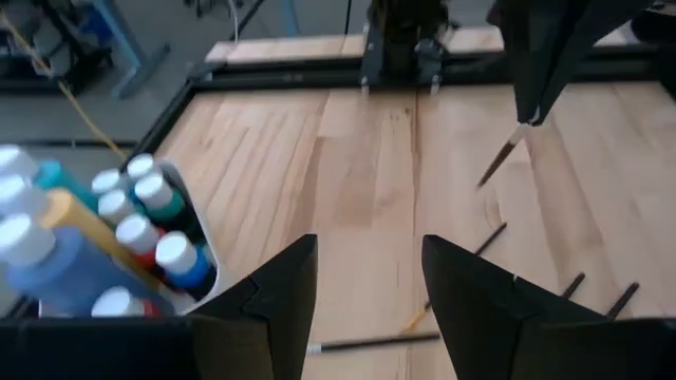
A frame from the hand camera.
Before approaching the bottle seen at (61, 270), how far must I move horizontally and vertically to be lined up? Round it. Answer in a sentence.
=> Pointing the fingers straight at the bottle seen at (61, 270) calls for a shift of 0.20 m to the left and 0.07 m down.
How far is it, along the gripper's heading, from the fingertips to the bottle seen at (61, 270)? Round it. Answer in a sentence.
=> The forward distance from the fingertips along the approach axis to the bottle seen at (61, 270) is 0.10 m.
